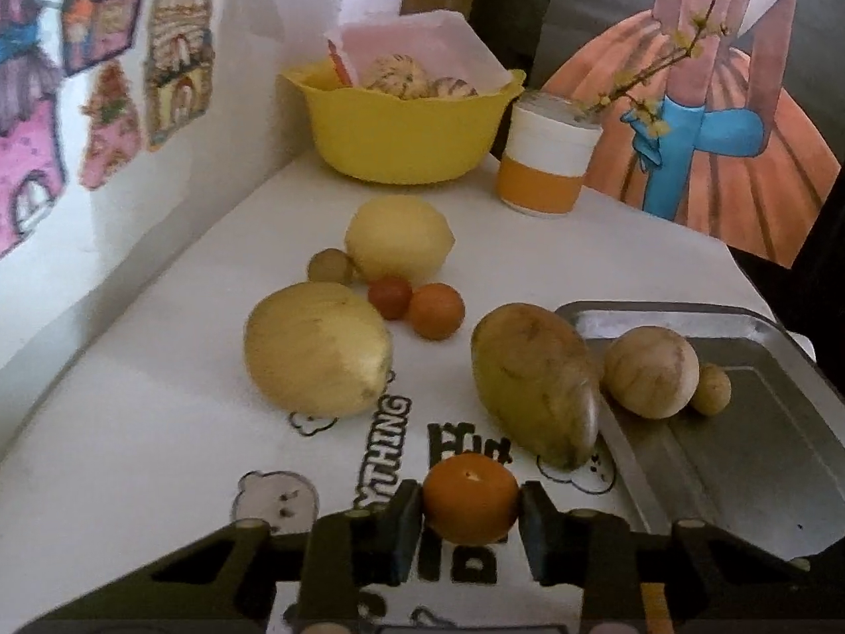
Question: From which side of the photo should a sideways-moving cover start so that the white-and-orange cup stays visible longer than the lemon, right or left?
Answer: Left.

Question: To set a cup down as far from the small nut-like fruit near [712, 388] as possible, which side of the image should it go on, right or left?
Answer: Left.

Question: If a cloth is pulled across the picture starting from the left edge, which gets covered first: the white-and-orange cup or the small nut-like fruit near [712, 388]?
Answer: The white-and-orange cup.

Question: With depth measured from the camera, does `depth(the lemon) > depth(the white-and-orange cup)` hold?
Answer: No.

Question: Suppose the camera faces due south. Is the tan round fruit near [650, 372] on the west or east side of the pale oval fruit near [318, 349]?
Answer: West.

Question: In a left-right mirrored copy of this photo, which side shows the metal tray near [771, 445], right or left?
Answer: Left.

